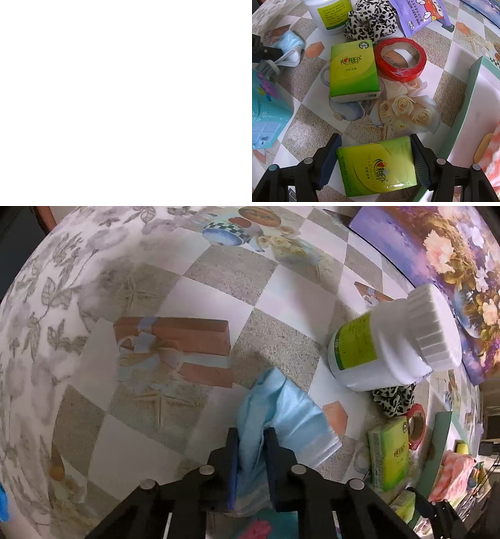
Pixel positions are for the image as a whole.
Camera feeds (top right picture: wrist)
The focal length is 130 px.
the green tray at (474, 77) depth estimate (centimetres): 11
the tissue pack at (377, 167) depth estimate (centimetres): 9
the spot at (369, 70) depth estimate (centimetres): 12
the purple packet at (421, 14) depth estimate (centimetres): 14
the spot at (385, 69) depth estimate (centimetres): 13
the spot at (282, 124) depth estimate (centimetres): 12
